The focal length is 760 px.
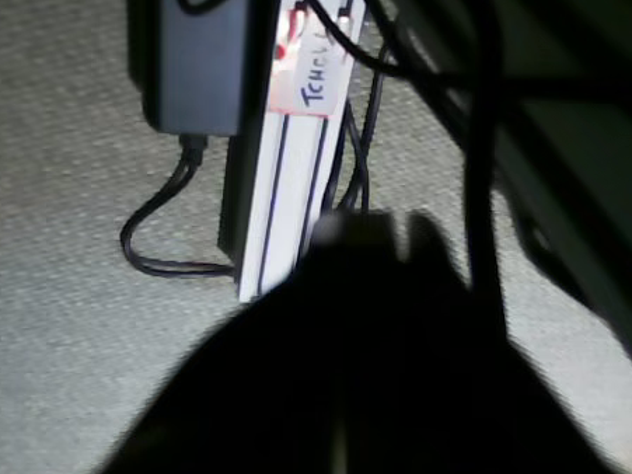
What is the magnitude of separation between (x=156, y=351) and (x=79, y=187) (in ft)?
0.66

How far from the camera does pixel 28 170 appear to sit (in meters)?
0.67

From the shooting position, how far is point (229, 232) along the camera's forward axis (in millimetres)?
652

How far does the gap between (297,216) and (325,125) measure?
0.08 metres

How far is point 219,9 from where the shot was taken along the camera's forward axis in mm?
514

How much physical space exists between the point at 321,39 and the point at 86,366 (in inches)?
17.59

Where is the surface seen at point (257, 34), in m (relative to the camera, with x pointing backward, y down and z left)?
(-0.533, -0.131, 0.037)

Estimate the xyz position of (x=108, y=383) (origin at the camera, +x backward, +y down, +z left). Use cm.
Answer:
(-81.8, 15.8, 22.0)

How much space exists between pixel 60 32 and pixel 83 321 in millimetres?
283

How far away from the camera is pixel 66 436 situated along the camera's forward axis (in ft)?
2.80

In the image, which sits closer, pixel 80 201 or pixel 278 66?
pixel 278 66

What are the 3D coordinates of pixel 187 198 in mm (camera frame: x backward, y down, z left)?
(-700, -32, 113)

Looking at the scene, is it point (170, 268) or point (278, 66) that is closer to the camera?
point (278, 66)

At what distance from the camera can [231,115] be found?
55.9cm

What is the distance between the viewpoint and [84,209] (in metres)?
0.70

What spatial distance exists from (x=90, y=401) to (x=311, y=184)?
39.8cm

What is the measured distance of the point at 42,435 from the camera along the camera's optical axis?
84.8cm

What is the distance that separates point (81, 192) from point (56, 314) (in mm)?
141

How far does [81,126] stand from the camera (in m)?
0.66

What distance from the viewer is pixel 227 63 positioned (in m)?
0.54
